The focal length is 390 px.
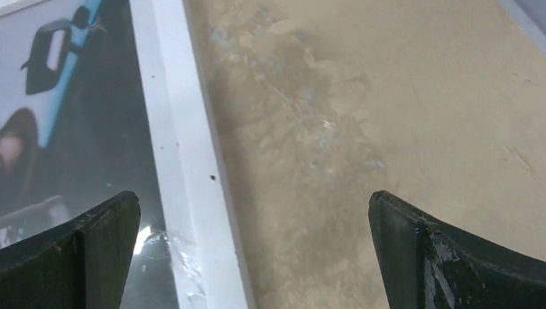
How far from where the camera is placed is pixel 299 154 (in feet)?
0.74

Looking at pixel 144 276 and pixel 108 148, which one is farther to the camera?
pixel 108 148

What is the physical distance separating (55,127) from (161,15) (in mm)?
99

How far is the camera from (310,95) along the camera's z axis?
23.6cm

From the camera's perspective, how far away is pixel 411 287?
0.364 feet

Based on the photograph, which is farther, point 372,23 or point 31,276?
point 372,23

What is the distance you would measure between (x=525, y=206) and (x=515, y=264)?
0.14 m

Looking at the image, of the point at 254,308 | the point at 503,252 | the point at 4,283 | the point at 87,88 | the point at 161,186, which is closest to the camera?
the point at 4,283

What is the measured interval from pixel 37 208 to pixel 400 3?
0.26 metres

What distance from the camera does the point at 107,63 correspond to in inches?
9.92

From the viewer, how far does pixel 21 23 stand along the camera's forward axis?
27.3cm

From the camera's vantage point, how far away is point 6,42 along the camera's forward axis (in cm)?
27.0

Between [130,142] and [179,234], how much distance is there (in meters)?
0.07

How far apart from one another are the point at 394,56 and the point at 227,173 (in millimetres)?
120

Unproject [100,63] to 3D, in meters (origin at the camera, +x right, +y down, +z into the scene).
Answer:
(-0.113, -0.060, 0.253)

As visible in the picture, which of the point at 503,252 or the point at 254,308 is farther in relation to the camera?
the point at 254,308

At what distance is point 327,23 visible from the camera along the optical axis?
248 millimetres

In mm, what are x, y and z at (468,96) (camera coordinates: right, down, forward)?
(109, -32, 222)

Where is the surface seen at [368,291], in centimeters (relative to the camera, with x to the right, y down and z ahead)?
(4.9, 7.0, 20.1)

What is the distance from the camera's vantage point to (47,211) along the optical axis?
0.23 m

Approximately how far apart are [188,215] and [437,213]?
0.436 ft

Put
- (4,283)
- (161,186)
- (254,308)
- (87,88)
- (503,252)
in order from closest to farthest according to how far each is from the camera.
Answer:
1. (4,283)
2. (503,252)
3. (254,308)
4. (161,186)
5. (87,88)

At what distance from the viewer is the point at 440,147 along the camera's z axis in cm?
21.6
